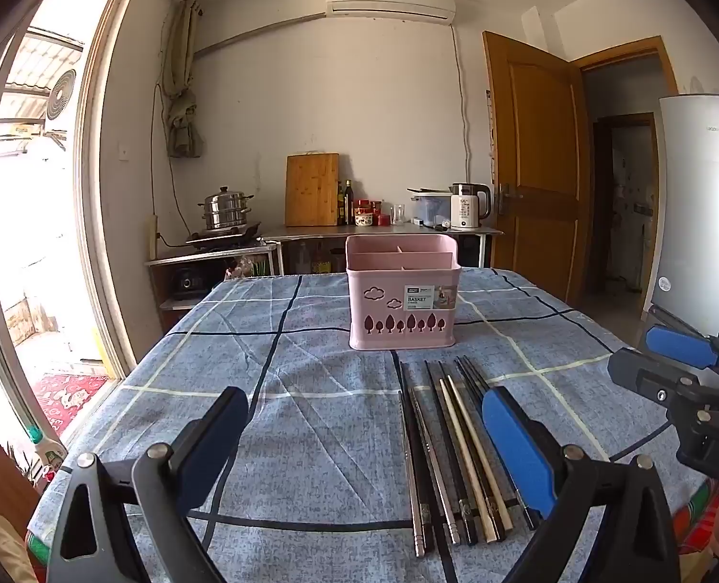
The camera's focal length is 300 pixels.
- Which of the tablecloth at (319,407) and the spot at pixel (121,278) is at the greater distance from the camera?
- The spot at pixel (121,278) lies farther out.
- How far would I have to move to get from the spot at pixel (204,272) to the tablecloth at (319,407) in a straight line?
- About 140 centimetres, straight-line.
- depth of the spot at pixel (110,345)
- The spot at pixel (110,345) sits about 102 centimetres away.
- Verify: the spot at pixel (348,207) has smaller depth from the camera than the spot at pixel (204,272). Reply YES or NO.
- NO.
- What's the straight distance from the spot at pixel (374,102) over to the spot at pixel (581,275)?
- 174 centimetres
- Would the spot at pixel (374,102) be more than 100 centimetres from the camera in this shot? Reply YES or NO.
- YES.
